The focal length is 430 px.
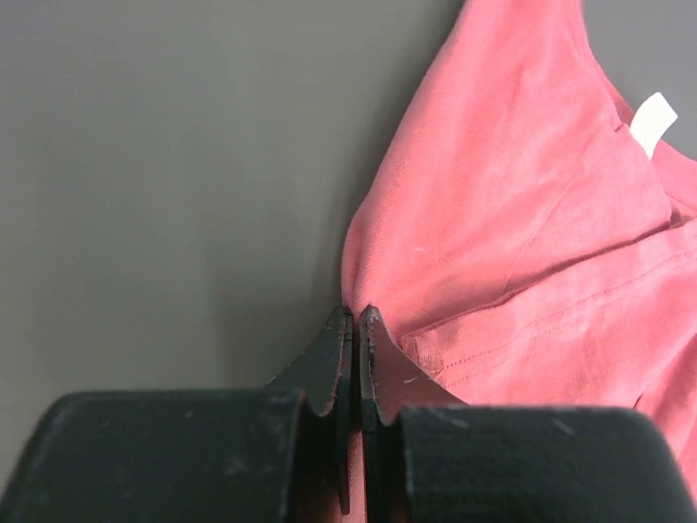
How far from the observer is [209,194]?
0.128 meters

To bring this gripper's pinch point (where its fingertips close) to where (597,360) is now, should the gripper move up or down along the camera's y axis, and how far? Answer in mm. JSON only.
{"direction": "down", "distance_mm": 22}

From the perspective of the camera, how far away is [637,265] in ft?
0.620

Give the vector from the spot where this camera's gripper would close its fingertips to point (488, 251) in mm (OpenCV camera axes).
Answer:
(50, -23, 12)

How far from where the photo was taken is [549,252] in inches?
6.81

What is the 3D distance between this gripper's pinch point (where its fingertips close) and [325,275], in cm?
1.9

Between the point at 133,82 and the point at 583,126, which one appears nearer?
the point at 133,82

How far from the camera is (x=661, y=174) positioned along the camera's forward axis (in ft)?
0.680

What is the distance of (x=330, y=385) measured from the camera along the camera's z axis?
0.080 metres

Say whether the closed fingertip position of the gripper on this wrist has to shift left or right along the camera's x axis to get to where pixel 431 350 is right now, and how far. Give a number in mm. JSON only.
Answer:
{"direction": "right", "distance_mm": 26}

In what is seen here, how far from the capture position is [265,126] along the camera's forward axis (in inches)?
5.40

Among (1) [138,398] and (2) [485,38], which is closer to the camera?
(1) [138,398]

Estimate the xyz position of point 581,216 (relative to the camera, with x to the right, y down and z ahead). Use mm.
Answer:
(96, -19, 179)

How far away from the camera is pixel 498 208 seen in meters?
0.163

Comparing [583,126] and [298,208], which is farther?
[583,126]

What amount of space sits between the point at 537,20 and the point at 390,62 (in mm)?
66

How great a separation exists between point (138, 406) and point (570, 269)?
0.176 meters

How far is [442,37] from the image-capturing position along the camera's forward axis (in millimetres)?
169

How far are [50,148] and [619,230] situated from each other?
0.699 ft

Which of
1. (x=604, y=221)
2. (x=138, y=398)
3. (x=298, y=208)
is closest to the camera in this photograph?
(x=138, y=398)

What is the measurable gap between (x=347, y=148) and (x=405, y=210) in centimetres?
3.0

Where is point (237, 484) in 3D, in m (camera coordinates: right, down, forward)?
(-0.008, 0.016, 0.030)

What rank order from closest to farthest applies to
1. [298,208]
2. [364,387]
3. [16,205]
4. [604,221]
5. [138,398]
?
[138,398]
[364,387]
[16,205]
[298,208]
[604,221]

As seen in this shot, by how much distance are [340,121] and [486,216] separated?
0.211ft

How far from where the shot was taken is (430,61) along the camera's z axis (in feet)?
0.544

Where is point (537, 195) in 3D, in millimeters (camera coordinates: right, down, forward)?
(74, -27, 171)

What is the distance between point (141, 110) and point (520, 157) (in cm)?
13.4
